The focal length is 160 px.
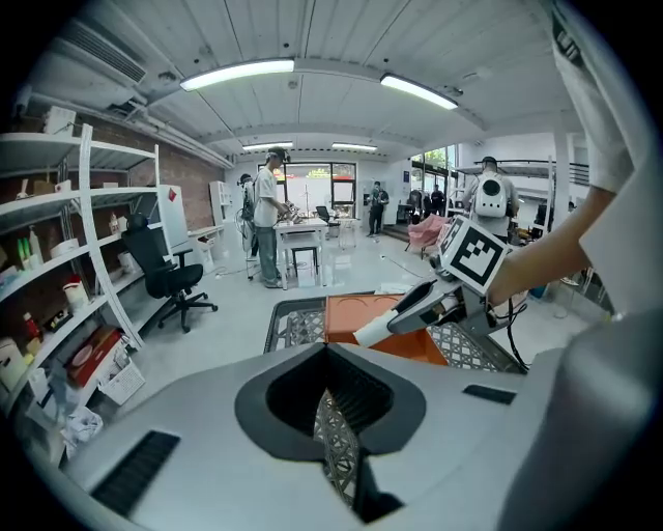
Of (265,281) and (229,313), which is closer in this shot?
(229,313)

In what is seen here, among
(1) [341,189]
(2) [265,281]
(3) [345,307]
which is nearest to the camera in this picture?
(3) [345,307]

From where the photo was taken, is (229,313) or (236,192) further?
(236,192)

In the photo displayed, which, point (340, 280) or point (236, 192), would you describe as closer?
point (340, 280)

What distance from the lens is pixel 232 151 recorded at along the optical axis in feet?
11.228

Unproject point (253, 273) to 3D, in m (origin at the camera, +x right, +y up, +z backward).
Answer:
(-1.182, -0.119, -2.363)

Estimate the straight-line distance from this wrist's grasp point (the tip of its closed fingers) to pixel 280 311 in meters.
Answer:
0.451

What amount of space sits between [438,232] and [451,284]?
9.819 ft

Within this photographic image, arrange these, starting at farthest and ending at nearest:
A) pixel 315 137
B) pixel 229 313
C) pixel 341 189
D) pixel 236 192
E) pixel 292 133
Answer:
pixel 341 189 > pixel 236 192 > pixel 315 137 > pixel 292 133 > pixel 229 313

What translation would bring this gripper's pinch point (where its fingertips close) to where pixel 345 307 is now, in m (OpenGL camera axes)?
(0.041, -0.058, -0.298)

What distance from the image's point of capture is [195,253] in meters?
2.156

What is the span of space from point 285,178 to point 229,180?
1751 mm

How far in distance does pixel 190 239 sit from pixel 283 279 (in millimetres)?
1809

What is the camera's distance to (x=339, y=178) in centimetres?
475.0

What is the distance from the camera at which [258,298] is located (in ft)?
5.681

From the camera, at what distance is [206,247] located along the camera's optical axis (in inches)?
92.66

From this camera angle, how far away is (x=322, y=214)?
419.7 cm

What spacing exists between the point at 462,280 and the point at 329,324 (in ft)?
0.937

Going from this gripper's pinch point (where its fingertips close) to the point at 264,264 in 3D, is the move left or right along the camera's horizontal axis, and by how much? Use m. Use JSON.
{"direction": "left", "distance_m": 0.764}

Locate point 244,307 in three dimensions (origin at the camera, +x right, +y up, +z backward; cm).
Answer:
(-89.5, -45.5, -156.0)

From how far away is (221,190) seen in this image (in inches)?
131.45

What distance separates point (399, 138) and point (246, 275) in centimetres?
450.6

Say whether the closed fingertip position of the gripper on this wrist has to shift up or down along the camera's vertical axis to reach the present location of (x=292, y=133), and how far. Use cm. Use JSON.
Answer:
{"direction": "up", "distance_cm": 284.1}

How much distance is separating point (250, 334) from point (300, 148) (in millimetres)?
4990

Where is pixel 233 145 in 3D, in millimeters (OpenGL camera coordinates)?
(-2369, 3052, -3023)

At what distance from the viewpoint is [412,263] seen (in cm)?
251.1

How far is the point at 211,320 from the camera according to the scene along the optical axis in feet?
4.333
